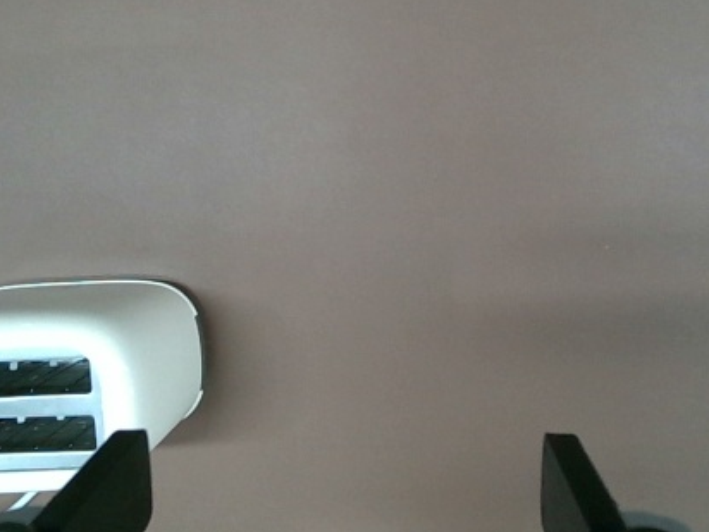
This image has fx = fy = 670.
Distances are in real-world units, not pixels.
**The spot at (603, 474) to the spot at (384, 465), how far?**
204 mm

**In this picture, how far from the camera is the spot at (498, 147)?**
594 mm

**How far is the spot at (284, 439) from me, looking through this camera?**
640 mm

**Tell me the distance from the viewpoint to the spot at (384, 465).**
636 mm

